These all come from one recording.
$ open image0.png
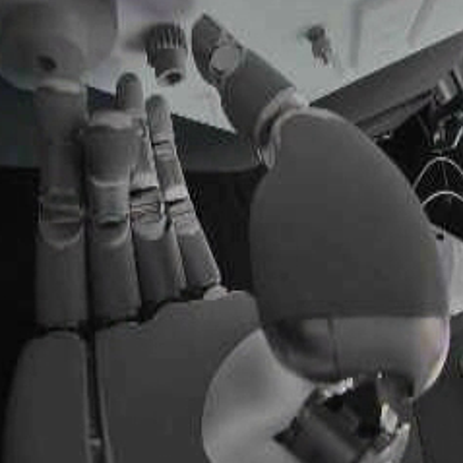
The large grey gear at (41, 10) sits 55 mm from the camera.
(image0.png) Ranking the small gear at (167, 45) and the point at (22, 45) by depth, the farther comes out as the small gear at (167, 45).
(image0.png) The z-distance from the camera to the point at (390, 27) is 156 mm.
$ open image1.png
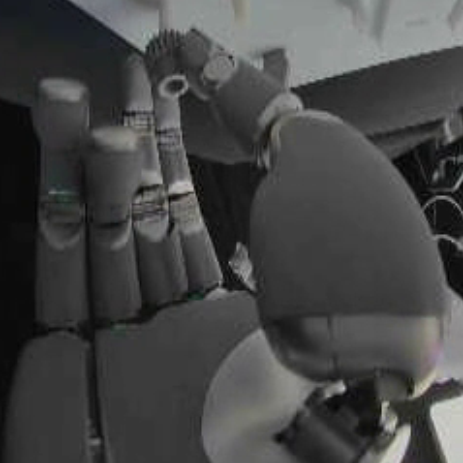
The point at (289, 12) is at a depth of 129 mm.
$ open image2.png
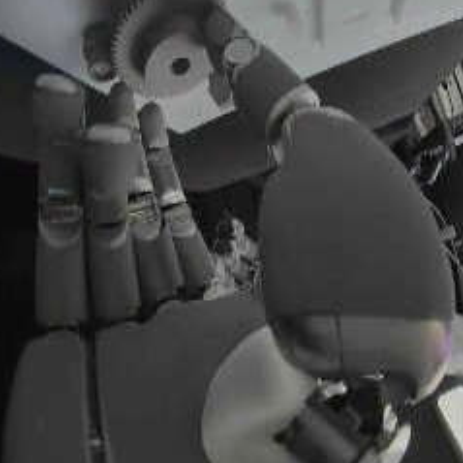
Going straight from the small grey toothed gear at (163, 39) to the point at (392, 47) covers 240 mm.
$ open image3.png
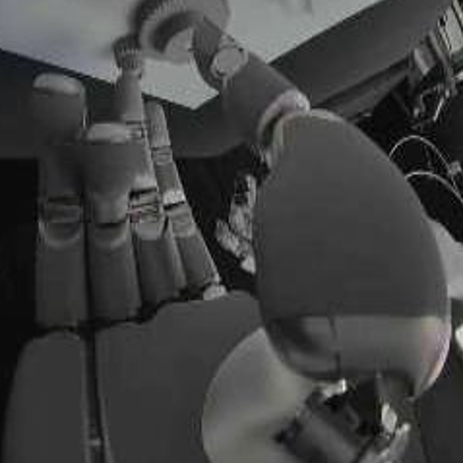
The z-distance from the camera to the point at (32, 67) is 123 mm.
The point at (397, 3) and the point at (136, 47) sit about 305 mm from each other.
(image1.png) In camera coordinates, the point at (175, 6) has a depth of 115 mm.
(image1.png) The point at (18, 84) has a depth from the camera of 163 mm.
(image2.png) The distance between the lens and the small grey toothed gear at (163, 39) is 100 mm.
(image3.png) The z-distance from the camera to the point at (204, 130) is 452 mm.
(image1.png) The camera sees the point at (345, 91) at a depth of 281 mm.
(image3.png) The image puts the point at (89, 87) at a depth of 176 mm.
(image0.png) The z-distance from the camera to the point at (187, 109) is 211 mm.
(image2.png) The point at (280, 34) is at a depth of 155 mm.
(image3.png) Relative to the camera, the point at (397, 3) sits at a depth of 222 mm.
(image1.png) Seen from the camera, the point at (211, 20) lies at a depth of 130 mm.
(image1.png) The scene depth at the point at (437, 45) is 167 mm.
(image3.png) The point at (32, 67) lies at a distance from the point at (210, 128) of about 346 mm.
